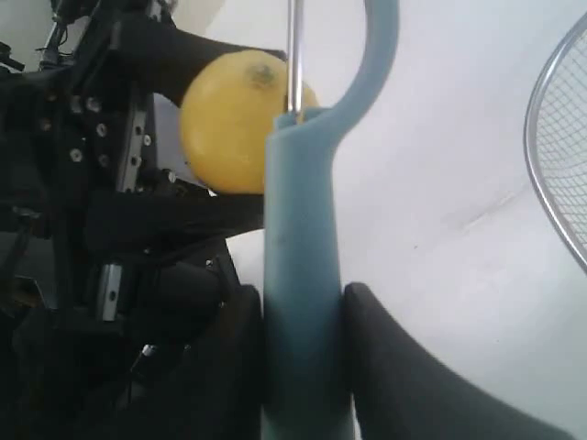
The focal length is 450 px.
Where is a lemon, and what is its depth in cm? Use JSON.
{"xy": [233, 101], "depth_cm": 15.1}
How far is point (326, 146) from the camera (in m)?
0.11
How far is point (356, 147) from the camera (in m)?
0.48
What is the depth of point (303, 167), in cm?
11.0
